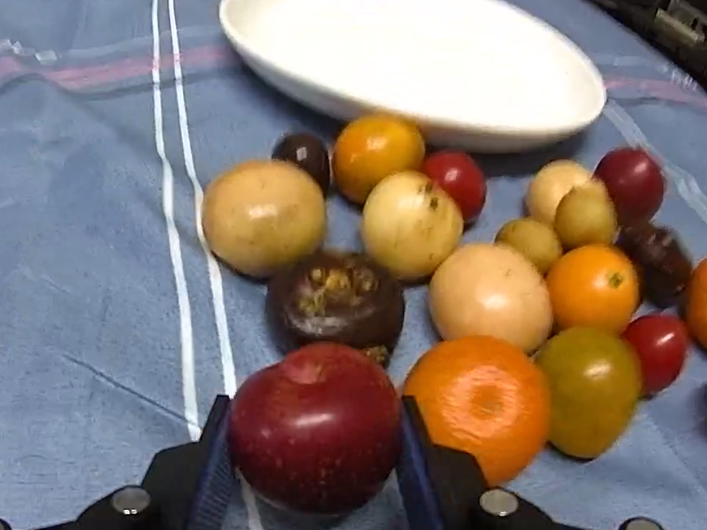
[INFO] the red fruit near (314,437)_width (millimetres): 37
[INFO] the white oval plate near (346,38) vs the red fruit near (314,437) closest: red fruit
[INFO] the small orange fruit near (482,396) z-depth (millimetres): 122
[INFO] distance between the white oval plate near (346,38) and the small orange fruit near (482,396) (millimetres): 278
